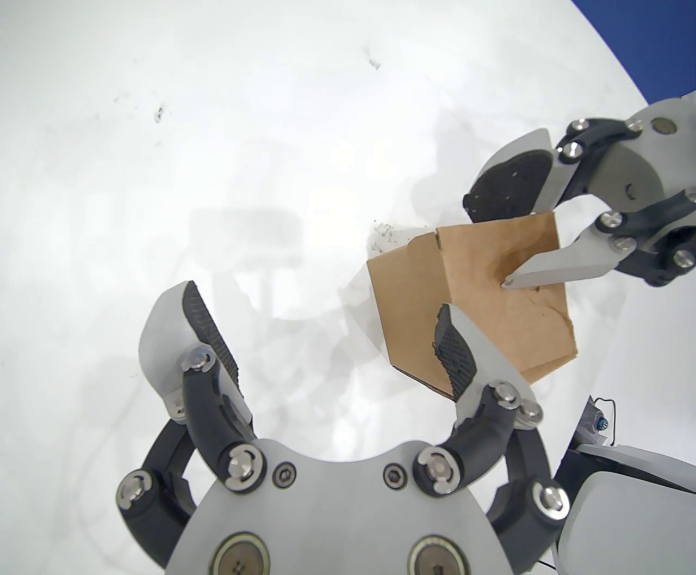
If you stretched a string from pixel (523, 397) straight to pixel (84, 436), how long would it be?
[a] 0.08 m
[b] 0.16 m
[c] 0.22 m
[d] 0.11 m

[c] 0.22 m

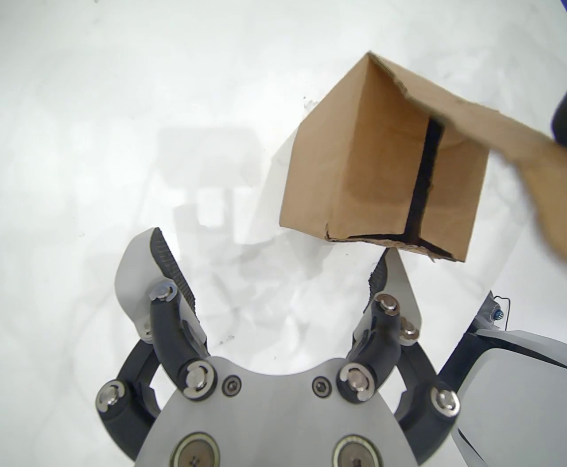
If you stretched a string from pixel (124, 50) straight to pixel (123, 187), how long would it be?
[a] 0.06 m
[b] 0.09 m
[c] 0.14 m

[b] 0.09 m

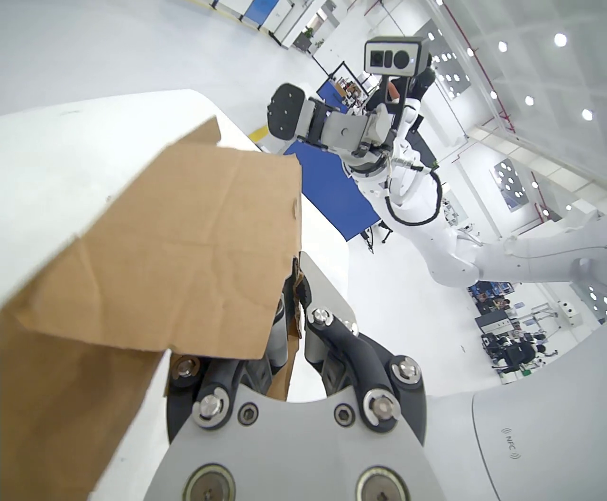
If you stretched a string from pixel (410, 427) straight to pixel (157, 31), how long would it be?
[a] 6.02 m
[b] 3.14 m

[b] 3.14 m

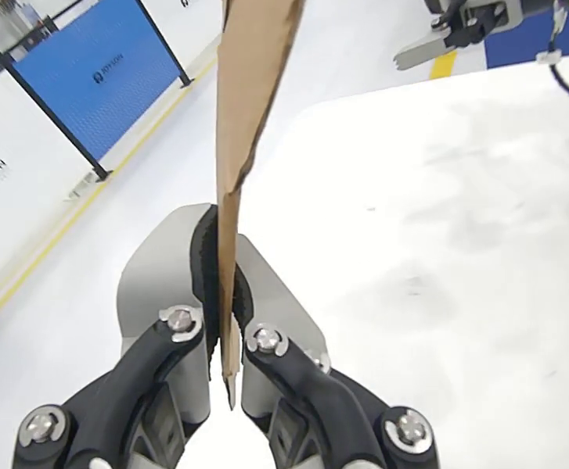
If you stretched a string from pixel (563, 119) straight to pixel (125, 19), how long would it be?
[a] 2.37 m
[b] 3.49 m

[b] 3.49 m

